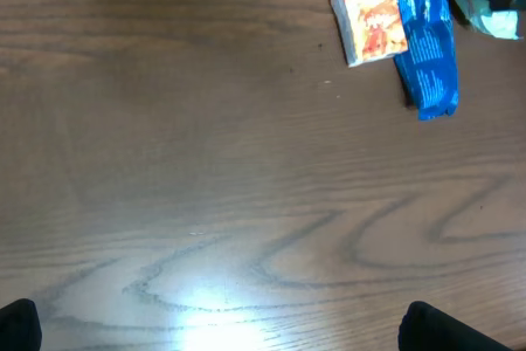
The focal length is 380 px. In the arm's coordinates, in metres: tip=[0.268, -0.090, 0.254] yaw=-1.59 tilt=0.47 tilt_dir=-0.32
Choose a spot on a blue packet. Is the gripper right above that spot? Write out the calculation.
Blue packet: at (427, 63)
Spot straight below the gripper: (173, 220)
Error right in the picture ≈ 0.241 m
Error up in the picture ≈ 0.153 m
Picture right, in the arm's axes = (cos(yaw), sin(yaw)) = (cos(-1.59), sin(-1.59)) = (-0.019, -1.000)
Picture up, in the arm's axes = (-sin(yaw), cos(yaw)) = (1.000, -0.019)
Move = error right × picture right + error up × picture up = 0.241 × (-0.019, -1.000) + 0.153 × (1.000, -0.019) = (0.148, -0.244) m
New position = tip + move = (0.268, -0.090) + (0.148, -0.244) = (0.416, -0.334) m
Length of the move = √(0.148² + (-0.244)²) = 0.285 m
Lined up (within 0.02 m)? 0.285 ≥ 0.02, so no
